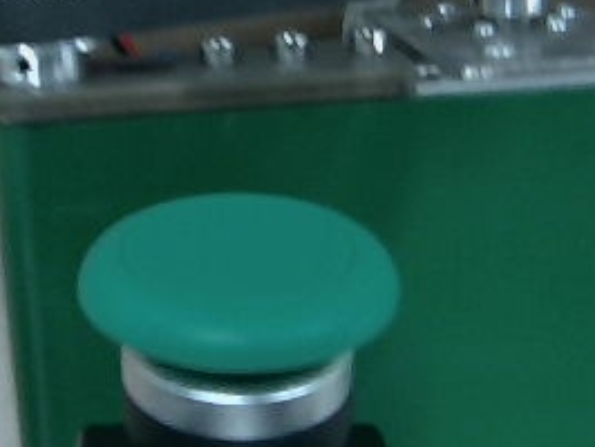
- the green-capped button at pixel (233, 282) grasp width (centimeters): 4.4
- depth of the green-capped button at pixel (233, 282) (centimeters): 14.2
